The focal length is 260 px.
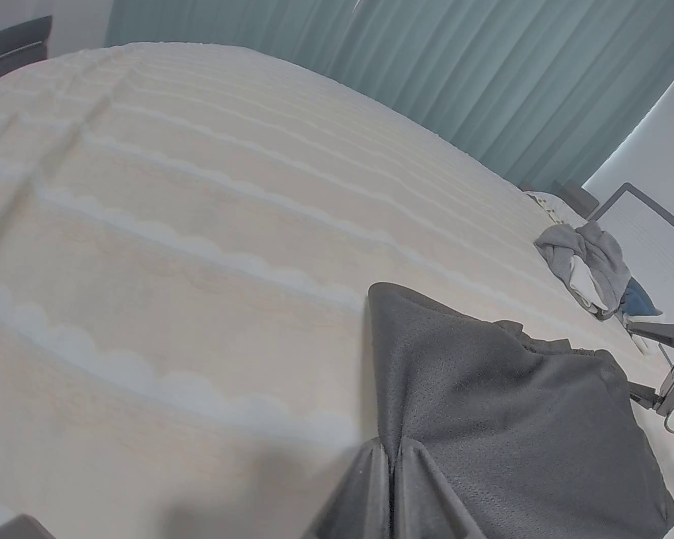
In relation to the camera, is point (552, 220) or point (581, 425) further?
point (552, 220)

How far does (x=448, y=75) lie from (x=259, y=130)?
4.532 feet

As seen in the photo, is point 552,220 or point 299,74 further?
point 552,220

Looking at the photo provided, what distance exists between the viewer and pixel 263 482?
77mm

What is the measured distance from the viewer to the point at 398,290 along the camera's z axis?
0.161m

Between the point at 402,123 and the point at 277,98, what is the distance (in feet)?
1.692

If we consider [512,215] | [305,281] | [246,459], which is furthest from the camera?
[512,215]

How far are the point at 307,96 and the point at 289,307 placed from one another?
57.1 cm

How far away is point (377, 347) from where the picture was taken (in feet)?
0.407

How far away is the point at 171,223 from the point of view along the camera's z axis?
15.1cm

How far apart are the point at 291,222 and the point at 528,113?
65.80 inches

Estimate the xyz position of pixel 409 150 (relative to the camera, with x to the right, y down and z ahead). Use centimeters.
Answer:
(14.5, -25.6, 53.0)

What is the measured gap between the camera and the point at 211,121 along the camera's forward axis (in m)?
0.275

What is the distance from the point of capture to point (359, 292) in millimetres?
166

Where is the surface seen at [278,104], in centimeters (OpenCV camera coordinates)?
(-10.3, -27.1, 41.0)

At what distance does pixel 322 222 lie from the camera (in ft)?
0.677

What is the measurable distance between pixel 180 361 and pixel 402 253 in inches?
6.91

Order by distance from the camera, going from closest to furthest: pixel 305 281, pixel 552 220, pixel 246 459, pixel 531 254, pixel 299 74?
pixel 246 459 < pixel 305 281 < pixel 531 254 < pixel 299 74 < pixel 552 220

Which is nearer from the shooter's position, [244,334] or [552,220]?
[244,334]

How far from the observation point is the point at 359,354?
13.2cm

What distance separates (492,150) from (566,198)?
57.5 cm

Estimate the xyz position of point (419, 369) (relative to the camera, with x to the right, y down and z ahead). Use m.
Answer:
(0.038, 0.047, 0.114)

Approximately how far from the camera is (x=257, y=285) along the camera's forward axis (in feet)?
0.466
